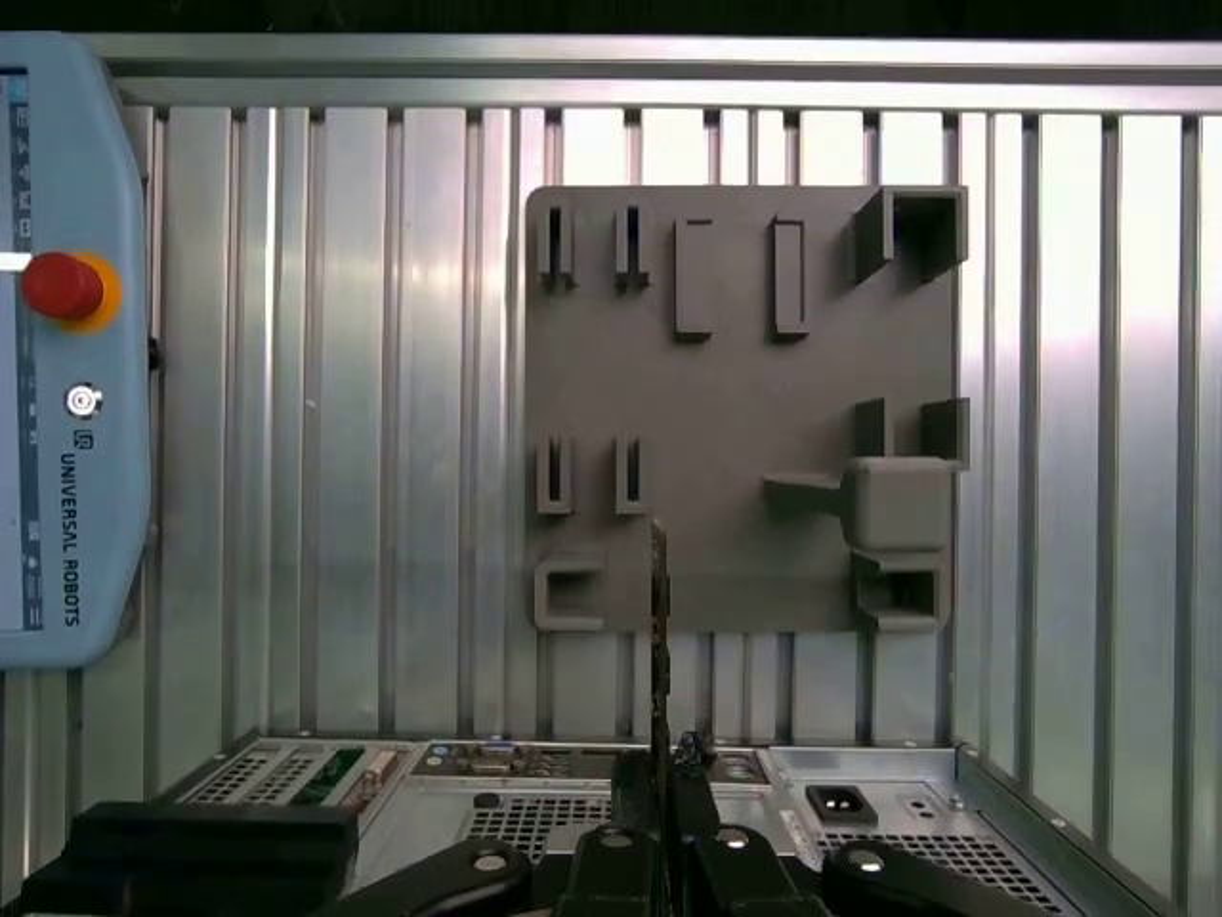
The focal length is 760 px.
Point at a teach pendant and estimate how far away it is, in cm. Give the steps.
Location: (58, 363)
Opposite edges: (75, 41), (75, 667)
Size in the image = 667 - 41 = 626 px
True size ≈ 28.9 cm
Distance = focal length × true size / size in the image = 760 × 28.9 / 626 = 35.1 cm
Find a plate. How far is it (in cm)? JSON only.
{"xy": [736, 402], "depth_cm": 36.7}
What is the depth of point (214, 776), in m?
0.316
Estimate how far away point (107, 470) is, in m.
0.343
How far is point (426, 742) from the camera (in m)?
0.375
